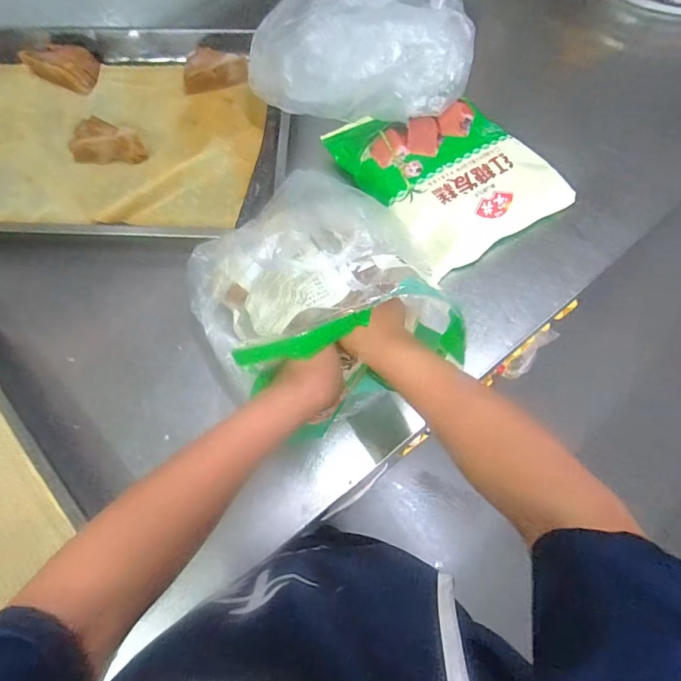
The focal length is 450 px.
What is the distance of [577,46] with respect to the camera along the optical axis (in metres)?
0.93

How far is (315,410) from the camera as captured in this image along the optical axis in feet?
1.26

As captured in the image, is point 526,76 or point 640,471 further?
point 640,471

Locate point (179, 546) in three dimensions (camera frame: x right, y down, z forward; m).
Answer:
(-0.110, 0.141, 0.308)

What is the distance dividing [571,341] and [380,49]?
4.221ft

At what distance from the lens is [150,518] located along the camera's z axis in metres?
0.30

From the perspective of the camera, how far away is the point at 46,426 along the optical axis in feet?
1.85

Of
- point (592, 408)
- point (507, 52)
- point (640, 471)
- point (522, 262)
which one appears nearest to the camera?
point (522, 262)

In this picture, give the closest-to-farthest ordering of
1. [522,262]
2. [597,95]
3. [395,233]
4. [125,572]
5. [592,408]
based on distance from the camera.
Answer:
[125,572]
[395,233]
[522,262]
[597,95]
[592,408]

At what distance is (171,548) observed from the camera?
0.30 meters

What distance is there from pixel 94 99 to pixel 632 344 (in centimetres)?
149.4

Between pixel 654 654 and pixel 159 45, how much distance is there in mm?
995

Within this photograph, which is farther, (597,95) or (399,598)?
(597,95)

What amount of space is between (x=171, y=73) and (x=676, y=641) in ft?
3.17

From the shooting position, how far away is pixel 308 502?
0.53m

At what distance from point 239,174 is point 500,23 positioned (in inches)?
28.83

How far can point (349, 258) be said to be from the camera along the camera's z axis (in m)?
0.39

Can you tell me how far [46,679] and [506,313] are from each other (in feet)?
1.88

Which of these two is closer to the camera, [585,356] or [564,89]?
[564,89]

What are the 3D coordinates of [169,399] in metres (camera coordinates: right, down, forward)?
(-0.215, 0.075, 0.568)

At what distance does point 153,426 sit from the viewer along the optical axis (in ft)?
1.81

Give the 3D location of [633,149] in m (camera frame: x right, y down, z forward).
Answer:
(0.451, -0.295, 0.696)

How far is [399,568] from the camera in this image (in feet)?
1.06
